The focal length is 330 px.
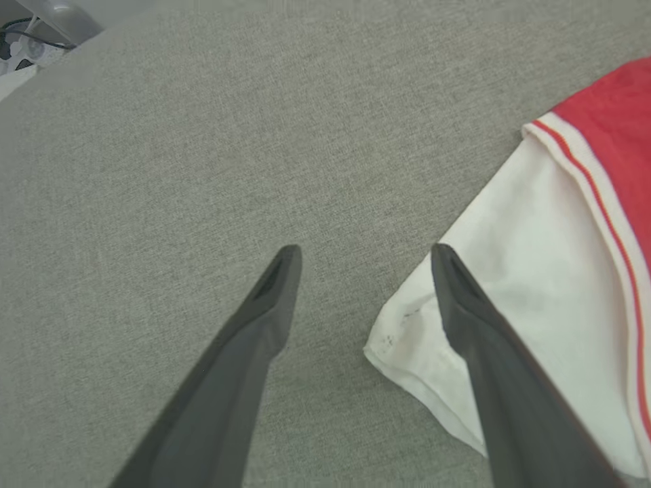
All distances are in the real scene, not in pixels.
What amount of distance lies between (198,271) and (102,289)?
0.06m

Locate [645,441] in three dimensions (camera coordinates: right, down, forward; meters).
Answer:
(0.133, 0.083, 0.124)

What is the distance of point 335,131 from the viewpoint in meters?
0.17

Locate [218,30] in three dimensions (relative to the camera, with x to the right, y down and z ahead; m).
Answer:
(-0.067, -0.134, 0.206)

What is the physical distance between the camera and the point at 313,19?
189mm

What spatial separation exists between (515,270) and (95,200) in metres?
0.23

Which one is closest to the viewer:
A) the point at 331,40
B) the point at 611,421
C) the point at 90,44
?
the point at 611,421

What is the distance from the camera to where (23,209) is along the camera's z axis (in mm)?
220

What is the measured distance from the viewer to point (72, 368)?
192 mm

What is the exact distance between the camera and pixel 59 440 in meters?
0.19

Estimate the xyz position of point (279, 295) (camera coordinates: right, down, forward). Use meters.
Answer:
(-0.012, 0.013, 0.087)

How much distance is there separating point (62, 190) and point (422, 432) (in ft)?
0.81

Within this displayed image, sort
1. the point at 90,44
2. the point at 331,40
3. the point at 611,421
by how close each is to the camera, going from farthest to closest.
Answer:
1. the point at 90,44
2. the point at 331,40
3. the point at 611,421

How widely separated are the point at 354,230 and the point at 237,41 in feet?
0.46

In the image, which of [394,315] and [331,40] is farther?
[331,40]

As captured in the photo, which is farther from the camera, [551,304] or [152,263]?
[152,263]

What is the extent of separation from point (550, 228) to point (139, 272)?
209mm

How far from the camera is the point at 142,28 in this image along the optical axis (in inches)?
8.98

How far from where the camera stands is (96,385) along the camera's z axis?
187mm

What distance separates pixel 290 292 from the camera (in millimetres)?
95

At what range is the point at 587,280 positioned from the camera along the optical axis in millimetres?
138

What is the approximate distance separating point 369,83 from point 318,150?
0.05m

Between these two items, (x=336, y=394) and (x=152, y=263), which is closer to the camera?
(x=336, y=394)
